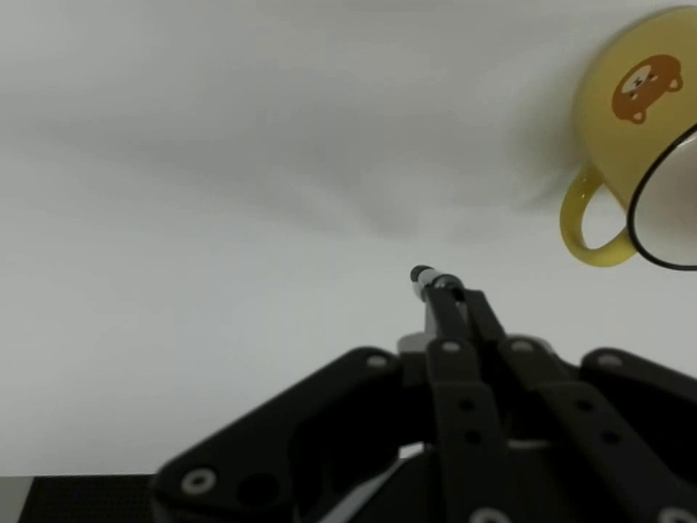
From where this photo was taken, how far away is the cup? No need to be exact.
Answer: 209 mm
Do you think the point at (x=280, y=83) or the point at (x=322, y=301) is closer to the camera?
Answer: the point at (x=280, y=83)
